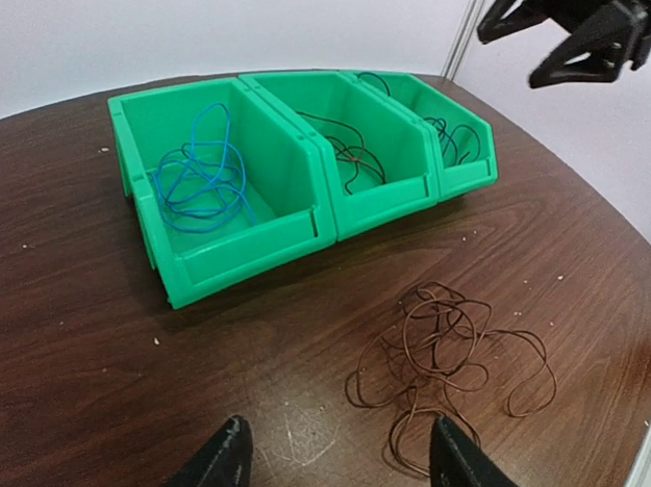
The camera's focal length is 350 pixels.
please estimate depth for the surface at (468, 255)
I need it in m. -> 0.309
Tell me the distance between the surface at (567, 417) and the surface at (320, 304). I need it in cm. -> 21.5
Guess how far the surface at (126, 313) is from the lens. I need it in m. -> 0.202
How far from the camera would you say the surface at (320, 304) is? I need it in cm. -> 24.0
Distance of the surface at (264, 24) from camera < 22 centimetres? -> No
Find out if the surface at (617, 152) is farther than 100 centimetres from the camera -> No
